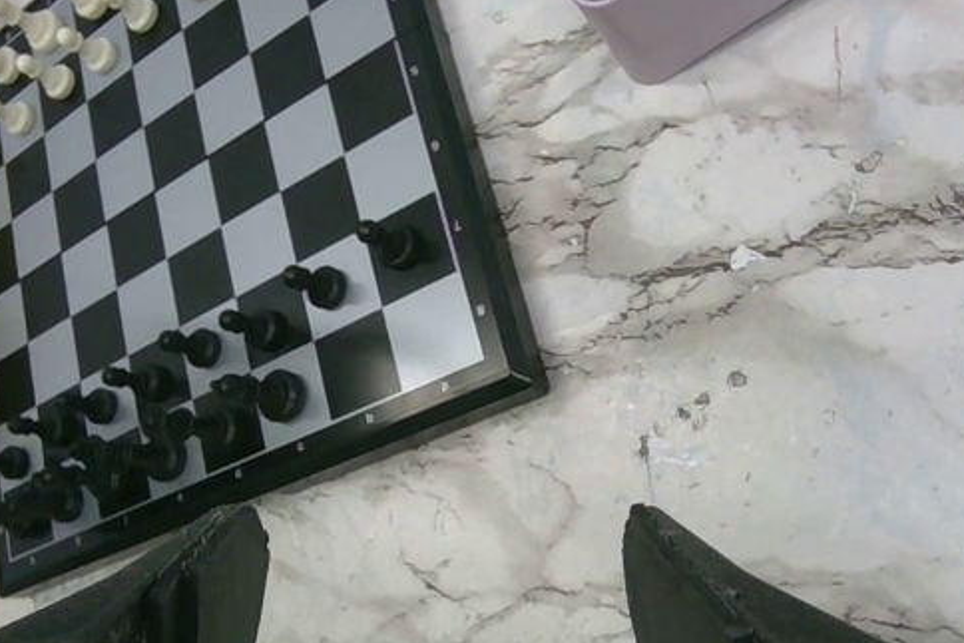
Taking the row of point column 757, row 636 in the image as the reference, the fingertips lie above it.
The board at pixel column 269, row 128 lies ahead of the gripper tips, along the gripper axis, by 22 centimetres.
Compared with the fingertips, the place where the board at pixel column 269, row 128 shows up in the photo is higher.
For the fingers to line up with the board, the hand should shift 7 centimetres to the left.
